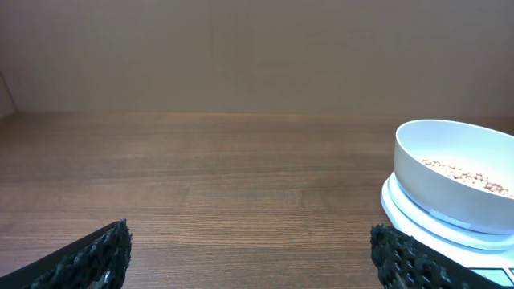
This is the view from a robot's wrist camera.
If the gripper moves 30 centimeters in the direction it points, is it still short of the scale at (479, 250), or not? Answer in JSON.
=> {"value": false}
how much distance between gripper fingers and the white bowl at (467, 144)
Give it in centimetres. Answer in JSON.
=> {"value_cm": 38.8}
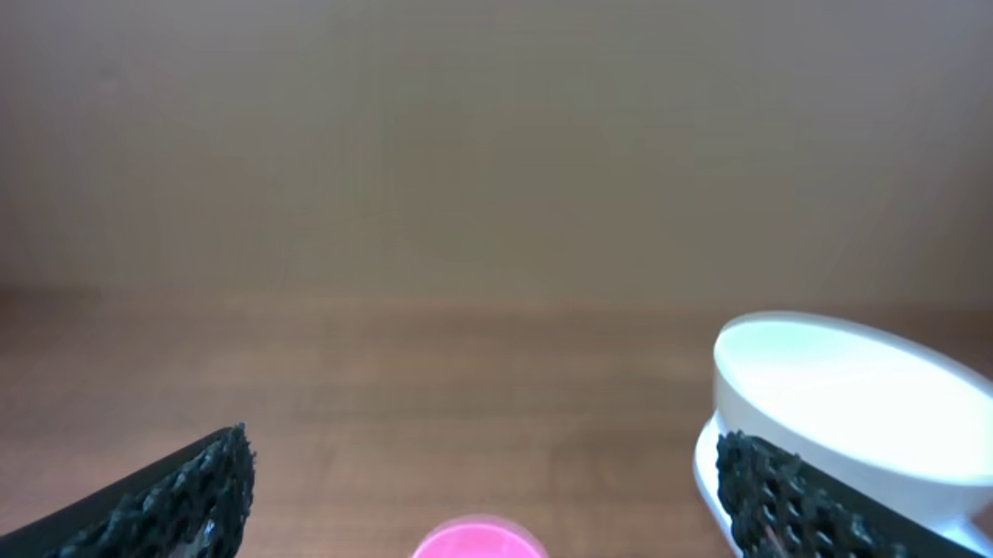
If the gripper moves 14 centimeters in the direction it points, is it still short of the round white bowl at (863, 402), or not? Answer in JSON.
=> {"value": true}
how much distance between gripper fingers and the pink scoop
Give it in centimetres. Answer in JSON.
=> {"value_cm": 22.1}
